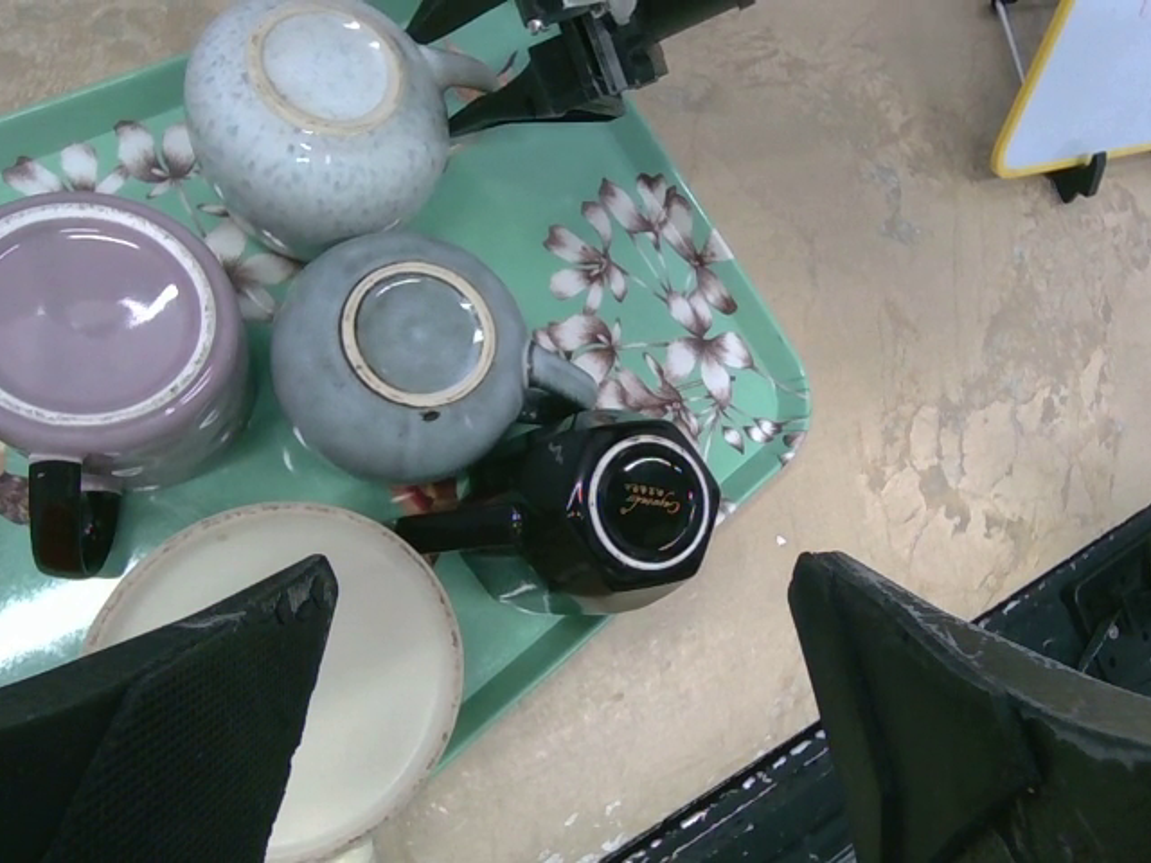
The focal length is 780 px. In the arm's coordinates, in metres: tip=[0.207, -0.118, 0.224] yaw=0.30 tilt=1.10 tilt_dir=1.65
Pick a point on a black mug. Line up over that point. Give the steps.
Black mug: pixel (588, 502)
Going straight down, the gripper lands at: (403, 594)
Error right in the image ≈ 0.041 m
Error up in the image ≈ 0.028 m
Image right, in the arm's axes = (cos(yaw), sin(yaw)) = (cos(0.30), sin(0.30)) = (0.955, 0.296)
Image up, in the arm's axes = (-sin(yaw), cos(yaw)) = (-0.296, 0.955)
Move = error right * image right + error up * image up = 0.041 * (0.955, 0.296) + 0.028 * (-0.296, 0.955) = (0.031, 0.039) m
New position = tip + move = (0.207, -0.118) + (0.031, 0.039) = (0.238, -0.079) m
Length of the move = sqrt(0.031^2 + 0.039^2) = 0.050 m
Lined up to begin with (within 0.02 m)? 0.050 >= 0.02, so no
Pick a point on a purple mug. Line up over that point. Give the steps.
Purple mug: pixel (81, 324)
Going straight down, the gripper lands at: (403, 594)
Error right in the image ≈ -0.113 m
Error up in the image ≈ 0.075 m
Image right, in the arm's axes = (cos(yaw), sin(yaw)) = (cos(0.30), sin(0.30)) = (0.955, 0.296)
Image up, in the arm's axes = (-sin(yaw), cos(yaw)) = (-0.296, 0.955)
Move = error right * image right + error up * image up = -0.113 * (0.955, 0.296) + 0.075 * (-0.296, 0.955) = (-0.130, 0.038) m
New position = tip + move = (0.207, -0.118) + (-0.130, 0.038) = (0.077, -0.080) m
Length of the move = sqrt((-0.130)^2 + 0.038^2) = 0.135 m
Lined up to begin with (within 0.02 m)? 0.135 >= 0.02, so no
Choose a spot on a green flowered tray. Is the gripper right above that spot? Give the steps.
Green flowered tray: pixel (562, 198)
Going straight down, the gripper lands at: (403, 594)
Error right in the image ≈ 0.066 m
Error up in the image ≈ 0.204 m
Image right, in the arm's axes = (cos(yaw), sin(yaw)) = (cos(0.30), sin(0.30)) = (0.955, 0.296)
Image up, in the arm's axes = (-sin(yaw), cos(yaw)) = (-0.296, 0.955)
Move = error right * image right + error up * image up = 0.066 * (0.955, 0.296) + 0.204 * (-0.296, 0.955) = (0.003, 0.214) m
New position = tip + move = (0.207, -0.118) + (0.003, 0.214) = (0.210, 0.096) m
Length of the move = sqrt(0.003^2 + 0.214^2) = 0.214 m
Lined up (within 0.02 m)? 0.214 >= 0.02, so no
